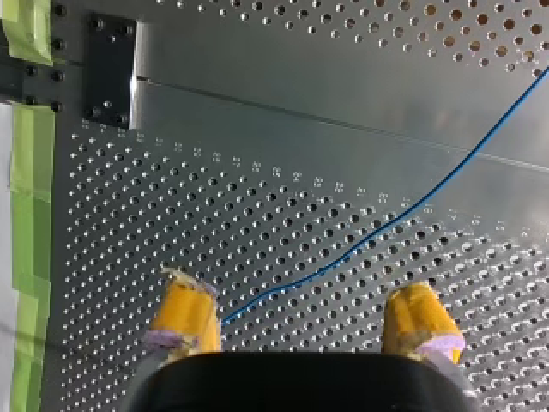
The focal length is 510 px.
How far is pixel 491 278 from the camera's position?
0.442m

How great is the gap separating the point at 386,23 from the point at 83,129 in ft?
1.009

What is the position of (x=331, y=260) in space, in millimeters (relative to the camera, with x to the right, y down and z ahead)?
(54, 51, 481)

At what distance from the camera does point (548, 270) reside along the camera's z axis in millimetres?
426

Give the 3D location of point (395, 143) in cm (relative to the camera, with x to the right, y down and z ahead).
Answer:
(10.3, -5.3, 43.7)

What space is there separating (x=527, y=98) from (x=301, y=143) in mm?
186

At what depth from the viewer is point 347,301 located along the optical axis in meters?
0.487

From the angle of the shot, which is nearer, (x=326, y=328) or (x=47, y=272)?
(x=326, y=328)

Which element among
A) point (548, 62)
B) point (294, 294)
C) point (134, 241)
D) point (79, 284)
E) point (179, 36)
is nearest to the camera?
point (548, 62)

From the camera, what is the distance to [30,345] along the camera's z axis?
621 mm

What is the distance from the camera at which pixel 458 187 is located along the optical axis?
43.1 cm

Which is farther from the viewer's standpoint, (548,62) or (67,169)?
(67,169)

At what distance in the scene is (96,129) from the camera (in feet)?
1.701

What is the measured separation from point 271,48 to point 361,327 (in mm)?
268

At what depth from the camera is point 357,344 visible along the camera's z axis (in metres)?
0.496

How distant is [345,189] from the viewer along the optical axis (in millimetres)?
460

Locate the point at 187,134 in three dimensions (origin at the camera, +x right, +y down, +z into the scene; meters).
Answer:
(-0.081, -0.067, 0.492)

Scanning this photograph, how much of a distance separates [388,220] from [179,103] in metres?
0.220

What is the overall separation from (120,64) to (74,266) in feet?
0.744

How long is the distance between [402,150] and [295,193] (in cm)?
10.3

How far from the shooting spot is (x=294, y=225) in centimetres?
48.3

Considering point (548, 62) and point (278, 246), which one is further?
point (278, 246)

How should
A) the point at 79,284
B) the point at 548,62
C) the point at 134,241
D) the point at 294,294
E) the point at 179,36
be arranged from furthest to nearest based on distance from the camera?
the point at 79,284 > the point at 134,241 > the point at 294,294 > the point at 179,36 > the point at 548,62
